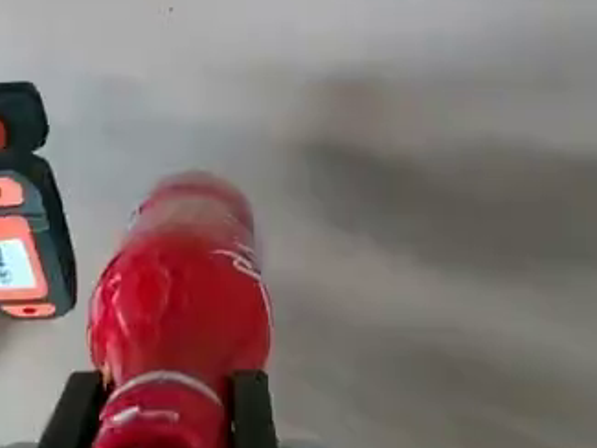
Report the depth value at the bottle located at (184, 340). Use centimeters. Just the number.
16.3

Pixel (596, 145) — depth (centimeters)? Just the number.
36.5

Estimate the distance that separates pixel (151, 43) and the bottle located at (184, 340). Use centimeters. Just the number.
42.9

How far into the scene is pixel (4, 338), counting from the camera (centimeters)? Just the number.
82.0

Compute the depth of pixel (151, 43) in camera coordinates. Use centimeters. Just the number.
54.6

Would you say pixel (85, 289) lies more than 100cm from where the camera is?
no

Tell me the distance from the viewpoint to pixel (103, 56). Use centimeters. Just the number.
58.6

